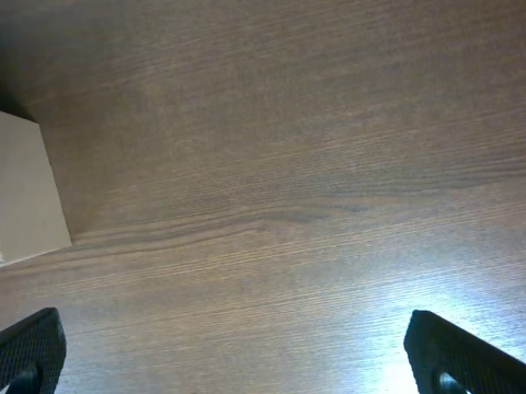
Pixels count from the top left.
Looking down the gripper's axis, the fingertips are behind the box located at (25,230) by 19.8 cm.
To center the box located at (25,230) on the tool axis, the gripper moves 18.9 cm to the left and 8.7 cm down.
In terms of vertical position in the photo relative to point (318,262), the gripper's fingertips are further down.
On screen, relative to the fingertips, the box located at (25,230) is higher.
